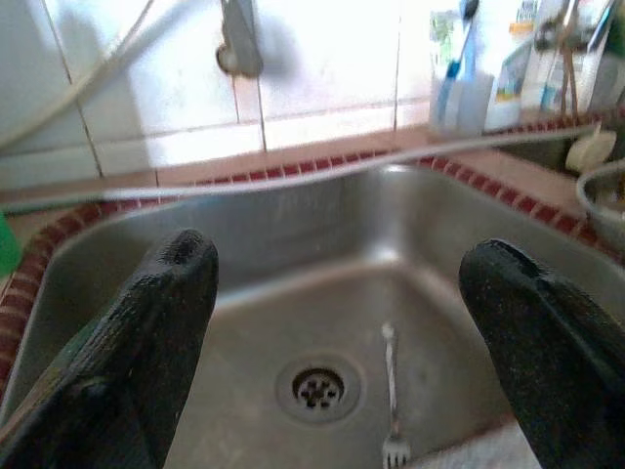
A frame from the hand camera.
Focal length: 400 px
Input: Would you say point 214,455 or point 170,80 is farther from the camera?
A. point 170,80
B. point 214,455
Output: A.
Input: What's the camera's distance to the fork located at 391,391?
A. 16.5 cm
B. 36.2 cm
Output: B.
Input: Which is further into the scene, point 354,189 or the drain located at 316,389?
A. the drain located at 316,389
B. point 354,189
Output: B.
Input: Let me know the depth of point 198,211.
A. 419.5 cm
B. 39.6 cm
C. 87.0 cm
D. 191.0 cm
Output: B.
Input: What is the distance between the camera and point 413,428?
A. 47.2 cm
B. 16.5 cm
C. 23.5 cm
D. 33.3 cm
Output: D.
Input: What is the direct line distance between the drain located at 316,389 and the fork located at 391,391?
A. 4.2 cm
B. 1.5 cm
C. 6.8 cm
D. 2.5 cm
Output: C.
